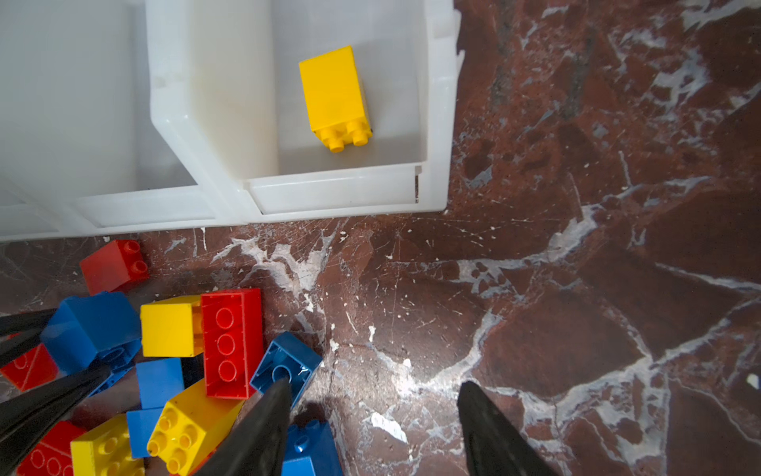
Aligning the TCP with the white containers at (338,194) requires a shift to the left.
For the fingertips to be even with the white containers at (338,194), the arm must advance 7.8 centimeters.
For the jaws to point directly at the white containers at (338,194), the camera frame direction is up.
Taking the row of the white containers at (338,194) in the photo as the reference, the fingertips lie below it.
